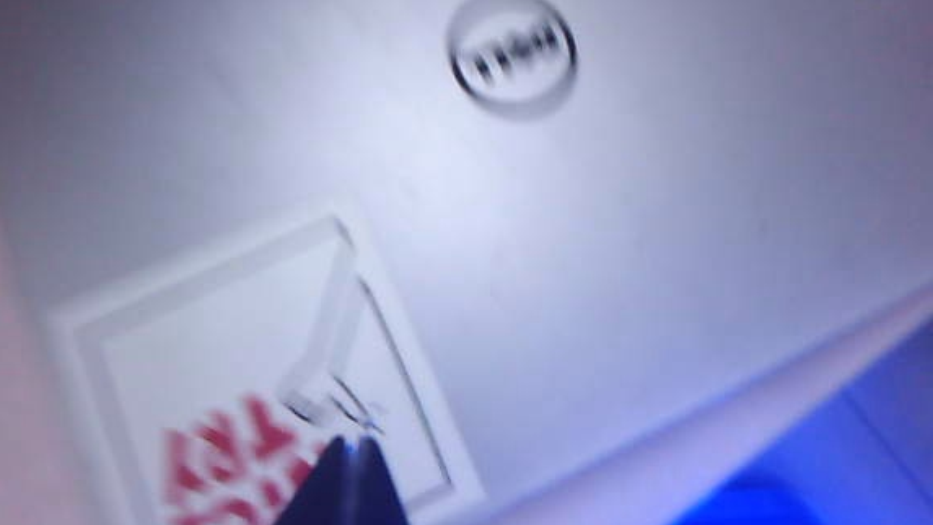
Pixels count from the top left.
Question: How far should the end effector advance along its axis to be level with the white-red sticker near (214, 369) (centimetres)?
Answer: 8.3 cm

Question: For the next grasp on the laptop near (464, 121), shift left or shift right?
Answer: right

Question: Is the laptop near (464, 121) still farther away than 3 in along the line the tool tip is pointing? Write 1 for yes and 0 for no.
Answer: 1

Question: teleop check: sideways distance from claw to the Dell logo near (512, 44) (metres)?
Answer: 0.034 m to the right

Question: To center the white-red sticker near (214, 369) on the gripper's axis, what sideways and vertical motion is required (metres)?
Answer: 0.049 m to the left, 0.065 m down

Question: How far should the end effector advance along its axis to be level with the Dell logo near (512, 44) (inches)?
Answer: 6.0 in

